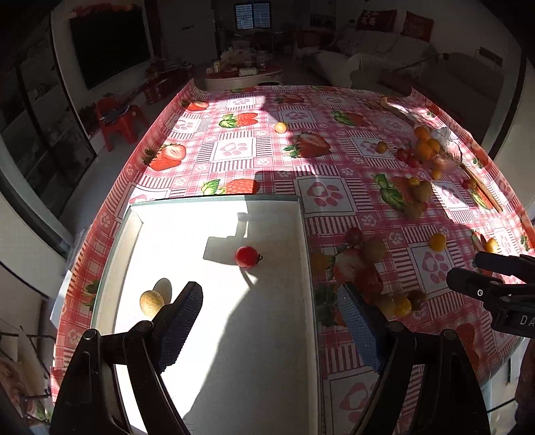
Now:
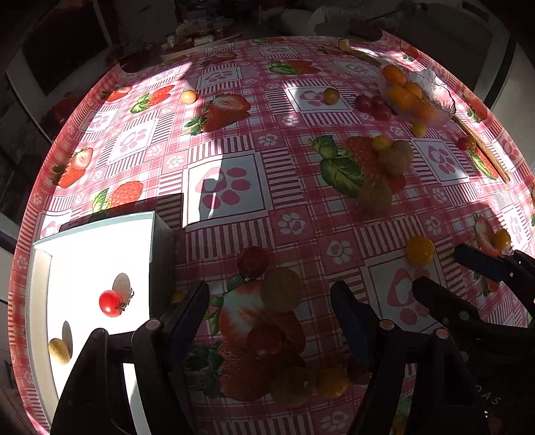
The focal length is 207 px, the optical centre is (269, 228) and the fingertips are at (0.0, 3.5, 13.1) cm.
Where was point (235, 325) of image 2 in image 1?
[343, 273]
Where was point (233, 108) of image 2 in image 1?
[319, 145]
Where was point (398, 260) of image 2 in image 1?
[425, 247]
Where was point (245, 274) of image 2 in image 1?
[349, 244]
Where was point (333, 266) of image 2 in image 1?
[393, 245]
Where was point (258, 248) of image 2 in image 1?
[357, 229]
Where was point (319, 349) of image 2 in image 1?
[390, 290]
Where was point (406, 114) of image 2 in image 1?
[428, 163]
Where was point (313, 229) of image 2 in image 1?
[381, 224]
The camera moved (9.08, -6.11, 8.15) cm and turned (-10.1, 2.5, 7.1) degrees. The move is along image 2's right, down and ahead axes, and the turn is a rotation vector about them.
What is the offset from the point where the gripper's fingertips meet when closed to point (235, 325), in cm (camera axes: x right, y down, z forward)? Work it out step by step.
Same point in image 1: (343, 273)
Lens distortion: too large to triangulate
Estimated depth ≈ 12.1 cm
Right of the camera ≈ -2.2 cm
Down from the camera ≈ 6.2 cm
Offset = (right, down, depth) - fingertips = (-2.2, 6.2, 12.1) - (0.0, 3.5, 13.1) = (-2.2, 2.7, -1.0) cm
Between the fingers? no
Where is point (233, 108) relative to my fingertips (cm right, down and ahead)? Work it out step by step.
Same point in image 1: (319, 145)
Lens distortion: too large to triangulate
Estimated depth ≈ 21.5 cm
Right of the camera ≈ -4.3 cm
Down from the camera ≈ -14.3 cm
Offset = (right, down, depth) - fingertips = (-4.3, -14.3, 21.5) - (0.0, 3.5, 13.1) = (-4.3, -17.8, 8.4) cm
Between the fingers? no
